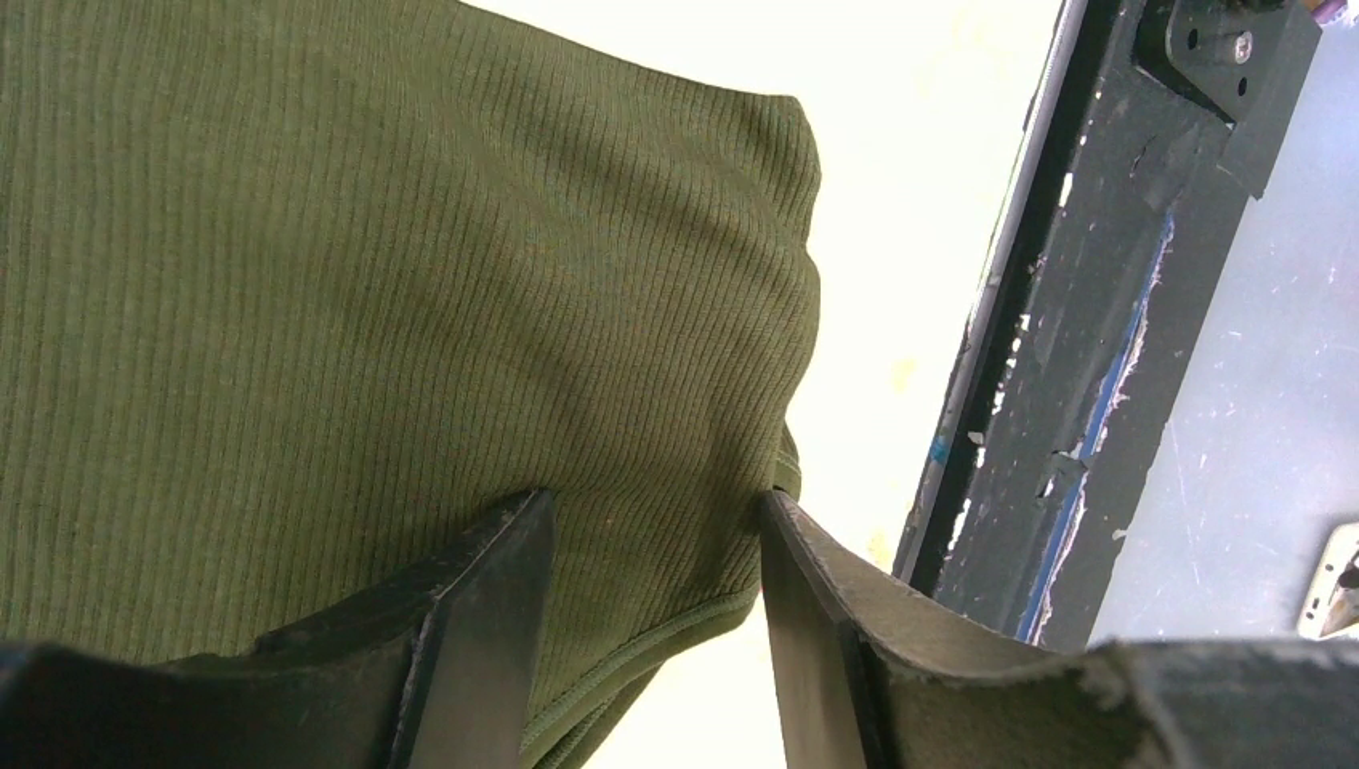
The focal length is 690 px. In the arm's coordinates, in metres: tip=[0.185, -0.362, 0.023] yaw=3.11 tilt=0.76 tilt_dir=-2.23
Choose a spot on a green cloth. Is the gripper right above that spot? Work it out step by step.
Green cloth: at (407, 276)
Going straight down, the gripper lands at: (649, 497)
Error right in the image ~ -0.045 m
Error up in the image ~ 0.050 m
Image right, in the arm's axes = (cos(yaw), sin(yaw)) = (cos(3.11), sin(3.11)) = (-1.000, 0.032)
Image up, in the arm's axes = (-sin(yaw), cos(yaw)) = (-0.032, -1.000)
Move = error right * image right + error up * image up = -0.045 * (-1.000, 0.032) + 0.050 * (-0.032, -1.000) = (0.043, -0.051) m
New position = tip + move = (0.185, -0.362) + (0.043, -0.051) = (0.228, -0.413) m
Distance to move = sqrt(0.043**2 + (-0.051)**2) = 0.067 m
Lined up (within 0.02 m)? 0.067 >= 0.02, so no
